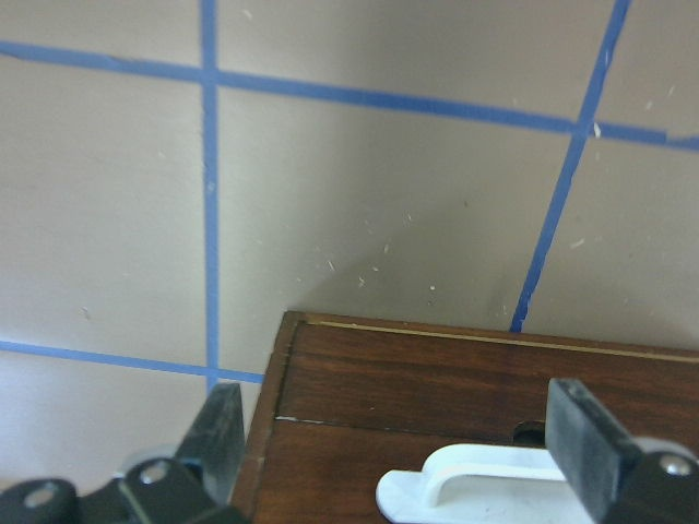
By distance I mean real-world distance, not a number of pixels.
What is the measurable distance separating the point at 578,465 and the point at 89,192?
357 millimetres

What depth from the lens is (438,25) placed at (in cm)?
30.3

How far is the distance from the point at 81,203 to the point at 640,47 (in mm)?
383

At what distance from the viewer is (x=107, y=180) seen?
0.36 m

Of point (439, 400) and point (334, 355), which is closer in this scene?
point (439, 400)

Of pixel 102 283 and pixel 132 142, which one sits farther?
pixel 102 283

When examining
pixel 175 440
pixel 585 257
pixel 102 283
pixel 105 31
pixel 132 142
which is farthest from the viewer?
pixel 175 440

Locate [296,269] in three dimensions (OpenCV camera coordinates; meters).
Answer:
(-0.046, 0.006, 0.383)

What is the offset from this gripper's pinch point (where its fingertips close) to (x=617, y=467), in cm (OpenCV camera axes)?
(4.1, 0.3, -5.6)

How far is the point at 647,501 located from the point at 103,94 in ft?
1.18

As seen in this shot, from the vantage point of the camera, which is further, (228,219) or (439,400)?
(228,219)

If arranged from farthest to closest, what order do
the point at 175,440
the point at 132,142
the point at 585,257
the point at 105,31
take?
1. the point at 175,440
2. the point at 585,257
3. the point at 132,142
4. the point at 105,31

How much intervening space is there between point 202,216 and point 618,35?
0.29 m

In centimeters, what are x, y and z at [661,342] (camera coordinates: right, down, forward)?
(23.6, 6.3, 39.6)

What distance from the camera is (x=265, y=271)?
38.5 centimetres

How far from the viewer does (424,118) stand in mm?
328

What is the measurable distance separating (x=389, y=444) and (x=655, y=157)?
0.25 meters

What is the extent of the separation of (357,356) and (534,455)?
0.462ft

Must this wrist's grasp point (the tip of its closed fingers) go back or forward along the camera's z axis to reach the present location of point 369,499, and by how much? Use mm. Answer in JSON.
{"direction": "forward", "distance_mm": 100}

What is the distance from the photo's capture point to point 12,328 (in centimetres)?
42.2

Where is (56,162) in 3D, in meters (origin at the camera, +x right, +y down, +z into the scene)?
(-0.210, -0.069, 0.354)

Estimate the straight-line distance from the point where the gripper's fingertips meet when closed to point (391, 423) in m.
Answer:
0.15

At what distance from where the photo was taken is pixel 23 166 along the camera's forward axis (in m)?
0.36

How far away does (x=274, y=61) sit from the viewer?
0.32 m

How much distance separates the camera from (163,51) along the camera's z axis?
1.040 feet

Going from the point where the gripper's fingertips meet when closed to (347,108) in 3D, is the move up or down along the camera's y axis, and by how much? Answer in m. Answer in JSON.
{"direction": "up", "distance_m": 0.136}

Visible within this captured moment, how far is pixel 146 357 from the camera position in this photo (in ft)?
1.41
